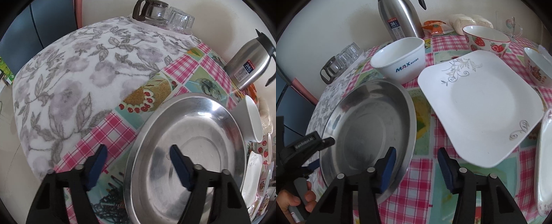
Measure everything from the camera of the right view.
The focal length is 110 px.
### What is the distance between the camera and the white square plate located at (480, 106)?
~128mm

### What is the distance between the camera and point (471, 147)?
~92mm

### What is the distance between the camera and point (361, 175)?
~65mm

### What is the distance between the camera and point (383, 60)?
~219mm

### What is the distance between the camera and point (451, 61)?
~167mm

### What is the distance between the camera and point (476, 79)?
~152mm

